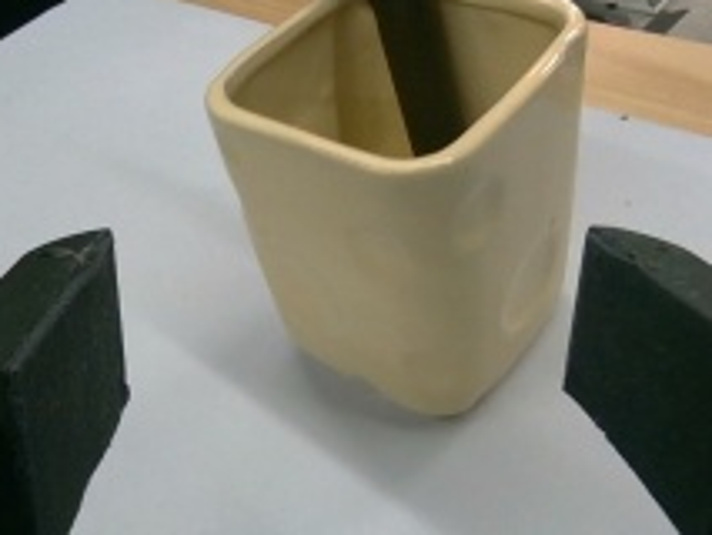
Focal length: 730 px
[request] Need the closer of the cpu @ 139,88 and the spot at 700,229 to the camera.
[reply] Not in view
